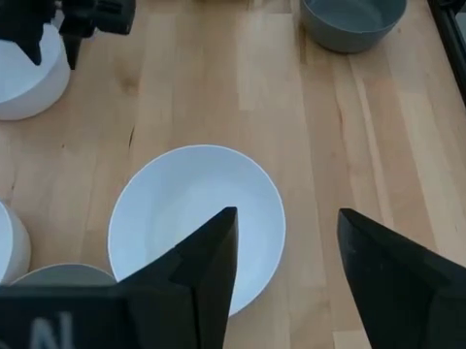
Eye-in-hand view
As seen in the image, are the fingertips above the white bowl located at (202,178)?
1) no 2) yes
1
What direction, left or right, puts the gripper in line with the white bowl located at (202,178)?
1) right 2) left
2
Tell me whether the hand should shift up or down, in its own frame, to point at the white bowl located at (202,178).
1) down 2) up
1
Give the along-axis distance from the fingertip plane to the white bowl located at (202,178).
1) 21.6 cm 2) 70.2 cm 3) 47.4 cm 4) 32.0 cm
1
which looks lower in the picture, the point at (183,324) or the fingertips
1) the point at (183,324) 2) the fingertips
1
